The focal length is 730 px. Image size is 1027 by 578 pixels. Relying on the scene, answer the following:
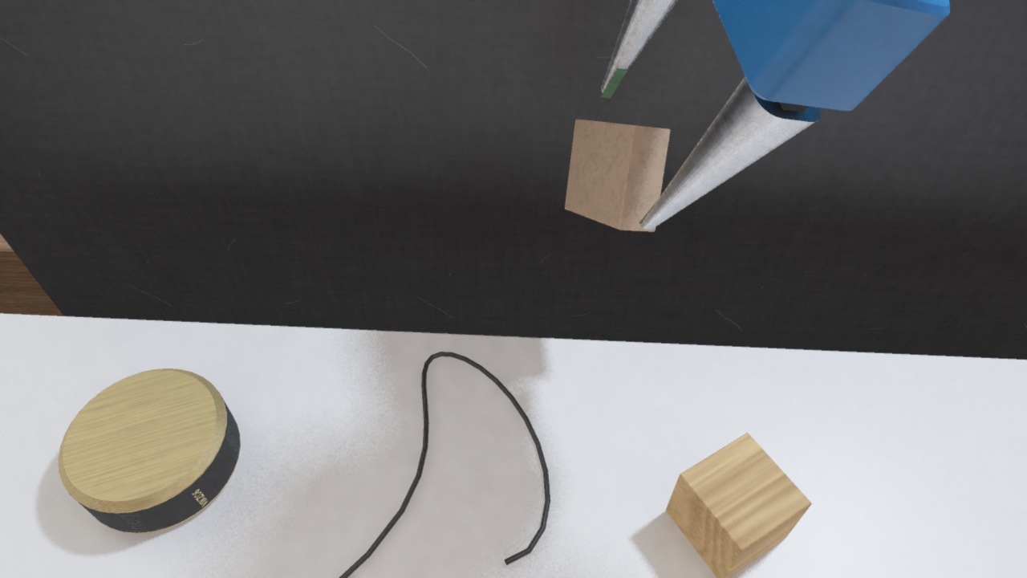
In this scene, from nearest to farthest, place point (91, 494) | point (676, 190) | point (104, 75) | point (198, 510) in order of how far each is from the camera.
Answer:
point (676, 190) < point (91, 494) < point (198, 510) < point (104, 75)

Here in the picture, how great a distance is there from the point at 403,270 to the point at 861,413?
351 mm

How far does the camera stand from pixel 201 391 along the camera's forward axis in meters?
0.40

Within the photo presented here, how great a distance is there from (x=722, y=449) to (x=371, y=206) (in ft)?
1.02

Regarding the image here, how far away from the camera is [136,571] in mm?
373

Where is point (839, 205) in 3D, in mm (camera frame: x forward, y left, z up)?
(519, -231, 59)

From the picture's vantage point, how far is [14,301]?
124.0cm

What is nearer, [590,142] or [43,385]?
[590,142]

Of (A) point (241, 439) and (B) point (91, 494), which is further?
(A) point (241, 439)

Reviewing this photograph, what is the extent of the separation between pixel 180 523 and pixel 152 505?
0.088 ft

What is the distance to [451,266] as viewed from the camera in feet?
1.94

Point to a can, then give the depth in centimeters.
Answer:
(150, 450), 37.8 centimeters

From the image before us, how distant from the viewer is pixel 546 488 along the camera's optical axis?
0.40 m

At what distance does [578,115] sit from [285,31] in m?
0.19

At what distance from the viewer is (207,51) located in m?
0.45

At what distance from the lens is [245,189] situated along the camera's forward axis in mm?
539

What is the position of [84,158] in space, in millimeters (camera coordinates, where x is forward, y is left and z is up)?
(524, 308, 94)

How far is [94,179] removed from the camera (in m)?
0.54

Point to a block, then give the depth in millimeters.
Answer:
(736, 506), 349 millimeters
